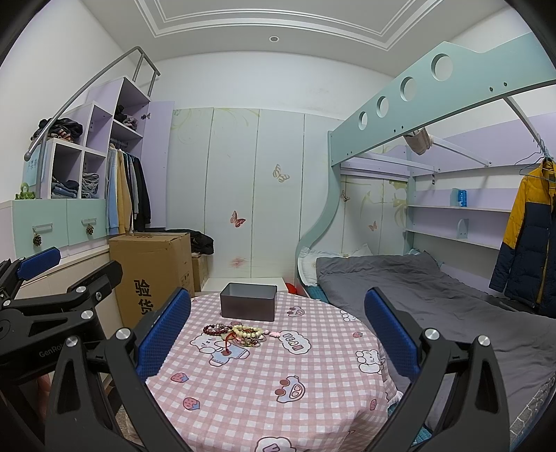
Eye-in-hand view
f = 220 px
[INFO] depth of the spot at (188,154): 1.6 m
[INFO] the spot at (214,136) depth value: 1.6 m
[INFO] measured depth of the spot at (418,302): 0.9 m
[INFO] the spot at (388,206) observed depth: 1.9 m
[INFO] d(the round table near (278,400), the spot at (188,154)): 1.8 m
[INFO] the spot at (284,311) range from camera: 0.6 m
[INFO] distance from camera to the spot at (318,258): 1.6 m
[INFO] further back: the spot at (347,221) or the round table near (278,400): the spot at (347,221)
